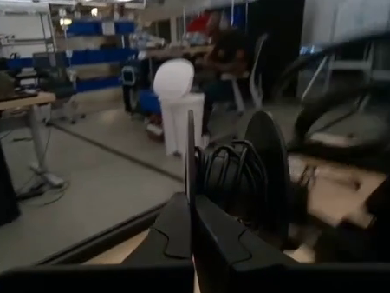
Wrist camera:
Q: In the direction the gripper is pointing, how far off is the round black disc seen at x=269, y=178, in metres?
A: 0.022 metres
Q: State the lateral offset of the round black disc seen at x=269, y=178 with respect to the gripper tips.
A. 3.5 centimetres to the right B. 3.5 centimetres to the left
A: A
